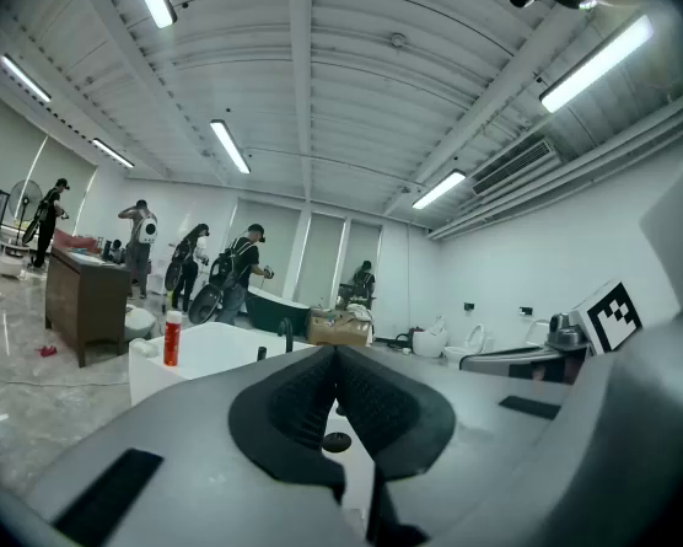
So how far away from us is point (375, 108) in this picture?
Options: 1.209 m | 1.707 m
1.707 m
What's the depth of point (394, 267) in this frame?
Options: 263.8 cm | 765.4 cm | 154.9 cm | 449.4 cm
449.4 cm
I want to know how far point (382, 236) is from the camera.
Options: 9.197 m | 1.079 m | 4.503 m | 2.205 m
4.503 m
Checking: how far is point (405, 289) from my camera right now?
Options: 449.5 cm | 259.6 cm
449.5 cm
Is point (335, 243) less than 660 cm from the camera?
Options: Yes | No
Yes
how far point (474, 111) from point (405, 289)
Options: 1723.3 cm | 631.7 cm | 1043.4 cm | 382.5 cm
382.5 cm
